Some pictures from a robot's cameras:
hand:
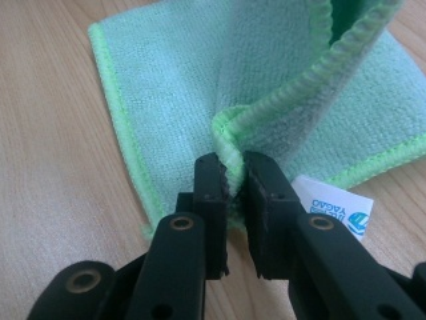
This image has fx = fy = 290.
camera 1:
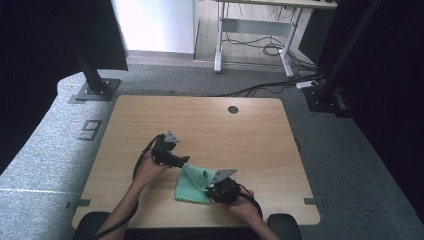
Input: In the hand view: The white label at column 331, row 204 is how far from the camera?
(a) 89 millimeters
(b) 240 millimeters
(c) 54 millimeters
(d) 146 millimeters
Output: a
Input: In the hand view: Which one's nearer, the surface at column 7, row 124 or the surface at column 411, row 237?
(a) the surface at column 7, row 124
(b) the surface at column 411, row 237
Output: b
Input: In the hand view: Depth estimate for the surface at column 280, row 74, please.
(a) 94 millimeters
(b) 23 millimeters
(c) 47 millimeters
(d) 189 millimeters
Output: a
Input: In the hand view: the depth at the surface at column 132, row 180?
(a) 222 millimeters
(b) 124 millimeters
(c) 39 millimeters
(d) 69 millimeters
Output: b
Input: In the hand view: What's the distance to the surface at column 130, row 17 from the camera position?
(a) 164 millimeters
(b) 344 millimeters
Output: a
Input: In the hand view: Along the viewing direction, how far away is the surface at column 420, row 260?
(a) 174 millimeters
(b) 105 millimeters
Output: b
